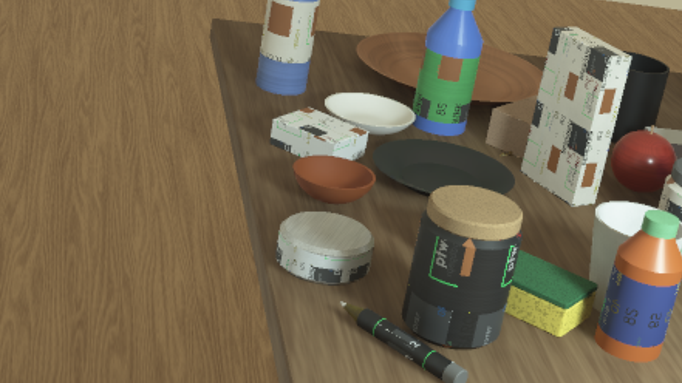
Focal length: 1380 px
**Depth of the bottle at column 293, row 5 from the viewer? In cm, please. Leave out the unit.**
159

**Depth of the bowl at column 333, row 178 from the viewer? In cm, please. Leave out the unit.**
141

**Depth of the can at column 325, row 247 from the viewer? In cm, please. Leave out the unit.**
120

